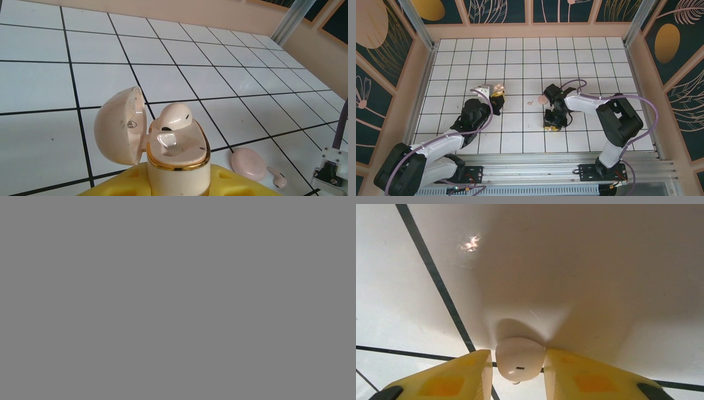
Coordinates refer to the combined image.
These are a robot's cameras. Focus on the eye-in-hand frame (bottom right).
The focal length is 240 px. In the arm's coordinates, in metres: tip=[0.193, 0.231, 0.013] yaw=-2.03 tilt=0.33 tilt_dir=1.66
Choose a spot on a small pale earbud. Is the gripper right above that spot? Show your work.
Small pale earbud: pixel (521, 364)
Spot straight below the gripper: (517, 360)
Error right in the picture ≈ 0.003 m
Error up in the picture ≈ 0.006 m
Picture right, in the arm's axes = (cos(yaw), sin(yaw)) = (cos(-2.03), sin(-2.03)) = (-0.443, -0.896)
Picture up, in the arm's axes = (-sin(yaw), cos(yaw)) = (0.896, -0.443)
Move = error right × picture right + error up × picture up = 0.003 × (-0.443, -0.896) + 0.006 × (0.896, -0.443) = (0.004, -0.005) m
Target = tip + move = (0.193, 0.231) + (0.004, -0.005) = (0.197, 0.226) m
Distance to move = √(0.004² + (-0.005)²) = 0.006 m
Lined up (within 0.02 m)? 0.006 < 0.02, so yes
